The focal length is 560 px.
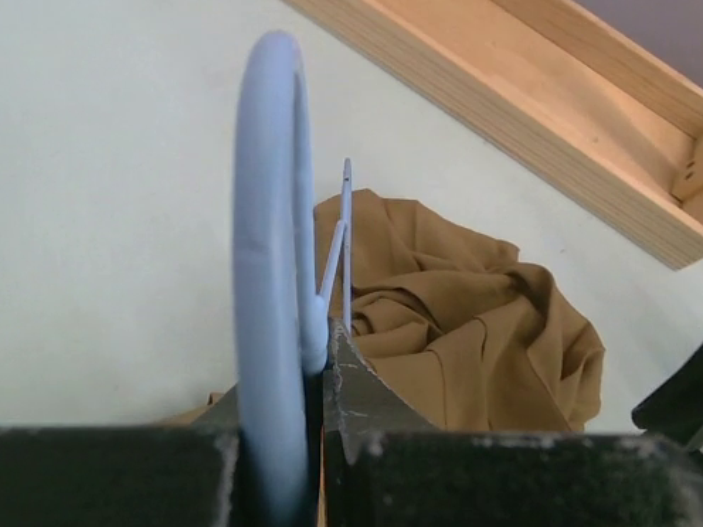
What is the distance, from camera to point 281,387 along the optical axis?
0.226 feet

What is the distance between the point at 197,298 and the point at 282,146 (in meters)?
0.35

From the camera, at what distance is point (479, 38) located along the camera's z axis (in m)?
0.67

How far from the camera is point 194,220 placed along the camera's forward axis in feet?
1.42

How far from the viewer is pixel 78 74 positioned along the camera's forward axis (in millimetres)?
457

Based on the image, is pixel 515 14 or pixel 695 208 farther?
pixel 515 14

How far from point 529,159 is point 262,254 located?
565 mm

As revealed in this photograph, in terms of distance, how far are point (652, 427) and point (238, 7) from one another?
0.52 meters

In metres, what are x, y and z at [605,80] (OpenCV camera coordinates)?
(0.324, -0.234, 0.721)

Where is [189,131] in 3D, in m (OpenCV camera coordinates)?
(-0.140, -0.114, 0.470)

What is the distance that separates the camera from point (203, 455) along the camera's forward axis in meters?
0.03

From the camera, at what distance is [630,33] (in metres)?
0.77

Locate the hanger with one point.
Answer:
(268, 233)

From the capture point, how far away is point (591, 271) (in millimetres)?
560

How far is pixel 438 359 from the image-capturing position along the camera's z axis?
35.7 centimetres

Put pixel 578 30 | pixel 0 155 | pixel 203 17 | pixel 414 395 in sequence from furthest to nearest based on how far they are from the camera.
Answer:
pixel 578 30 → pixel 203 17 → pixel 0 155 → pixel 414 395

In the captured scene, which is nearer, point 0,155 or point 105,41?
point 0,155

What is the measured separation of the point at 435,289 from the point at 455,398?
9.7cm
